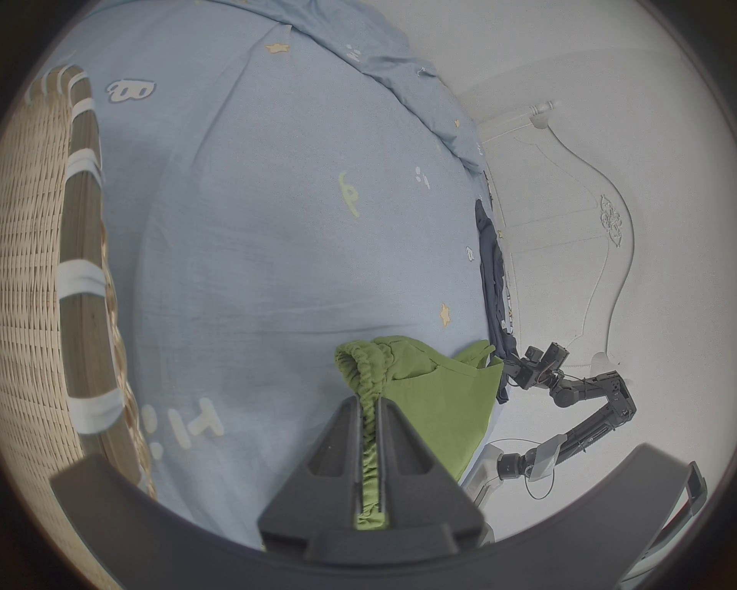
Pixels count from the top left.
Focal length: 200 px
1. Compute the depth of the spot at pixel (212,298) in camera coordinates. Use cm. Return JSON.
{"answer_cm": 10.1}
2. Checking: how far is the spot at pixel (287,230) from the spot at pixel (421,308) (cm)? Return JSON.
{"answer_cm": 18.9}
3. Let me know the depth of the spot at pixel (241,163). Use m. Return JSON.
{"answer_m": 0.116}
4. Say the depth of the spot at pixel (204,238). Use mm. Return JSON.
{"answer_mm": 99}
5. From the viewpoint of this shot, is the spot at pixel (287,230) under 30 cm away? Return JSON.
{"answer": true}
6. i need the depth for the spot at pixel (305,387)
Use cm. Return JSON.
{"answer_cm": 13.6}
